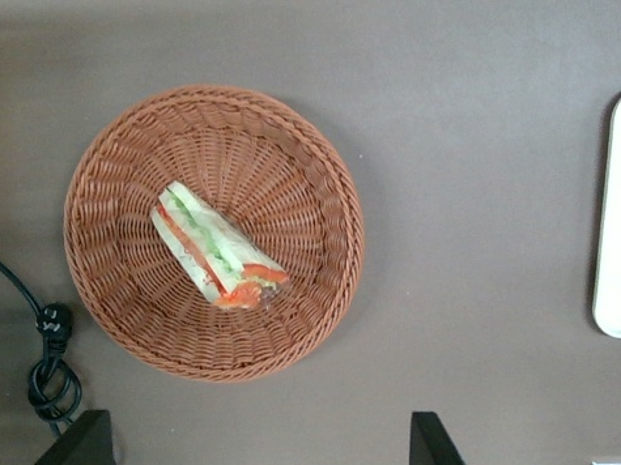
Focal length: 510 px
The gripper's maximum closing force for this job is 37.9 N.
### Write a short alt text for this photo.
A wrapped sandwich lies in a round wicker basket on a grey surface, seen from above.

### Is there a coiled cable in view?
Yes, on the left.

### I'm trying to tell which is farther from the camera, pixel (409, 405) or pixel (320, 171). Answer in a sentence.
The farther one is pixel (409, 405).

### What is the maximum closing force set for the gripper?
37.9 N

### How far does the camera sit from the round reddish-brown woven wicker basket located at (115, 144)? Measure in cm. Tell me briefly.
Around 48.4cm.

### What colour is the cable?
The cable is black.

